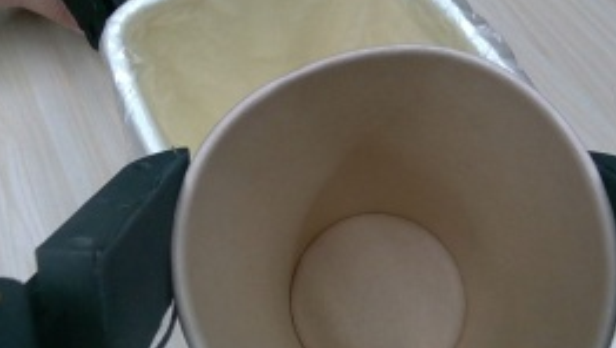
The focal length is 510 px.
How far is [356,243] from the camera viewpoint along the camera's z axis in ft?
0.494

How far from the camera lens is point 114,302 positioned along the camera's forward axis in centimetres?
6.7

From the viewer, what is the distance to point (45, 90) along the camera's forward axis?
39.5 cm

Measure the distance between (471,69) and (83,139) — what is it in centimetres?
34.9

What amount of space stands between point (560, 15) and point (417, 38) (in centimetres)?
23.3

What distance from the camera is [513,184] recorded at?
3.72 inches

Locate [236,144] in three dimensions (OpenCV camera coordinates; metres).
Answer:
(-0.012, -0.005, 0.087)

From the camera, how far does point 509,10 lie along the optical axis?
433mm

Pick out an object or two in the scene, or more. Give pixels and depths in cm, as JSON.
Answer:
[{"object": "tub", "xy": [295, 3], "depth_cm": 29.4}, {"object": "brown paper cup", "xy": [391, 250], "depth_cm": 14.8}]

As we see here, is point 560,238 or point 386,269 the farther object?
point 386,269

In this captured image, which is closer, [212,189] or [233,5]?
[212,189]

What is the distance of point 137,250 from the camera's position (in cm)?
7.3

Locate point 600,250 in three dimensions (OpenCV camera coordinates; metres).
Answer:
(0.045, 0.012, 0.076)

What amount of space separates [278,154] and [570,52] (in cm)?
40.0

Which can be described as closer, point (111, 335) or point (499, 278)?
point (111, 335)

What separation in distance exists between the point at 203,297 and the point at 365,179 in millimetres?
60

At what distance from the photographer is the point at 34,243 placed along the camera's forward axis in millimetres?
343

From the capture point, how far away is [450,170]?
0.364ft
